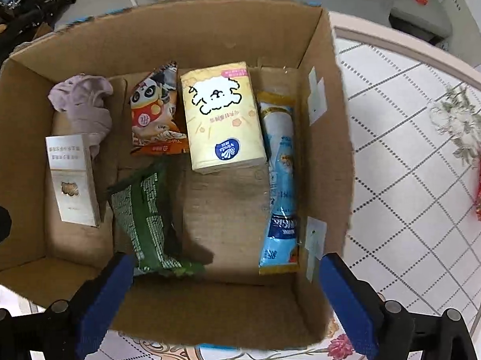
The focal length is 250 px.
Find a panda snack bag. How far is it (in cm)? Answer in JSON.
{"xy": [156, 113], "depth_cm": 21.7}
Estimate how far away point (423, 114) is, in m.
0.242
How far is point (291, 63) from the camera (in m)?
0.242
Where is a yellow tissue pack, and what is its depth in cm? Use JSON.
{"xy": [223, 117], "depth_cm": 20.5}
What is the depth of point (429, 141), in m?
0.241
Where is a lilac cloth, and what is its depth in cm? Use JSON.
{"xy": [84, 105], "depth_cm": 22.6}
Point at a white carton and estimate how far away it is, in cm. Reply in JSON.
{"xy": [72, 180], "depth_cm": 23.2}
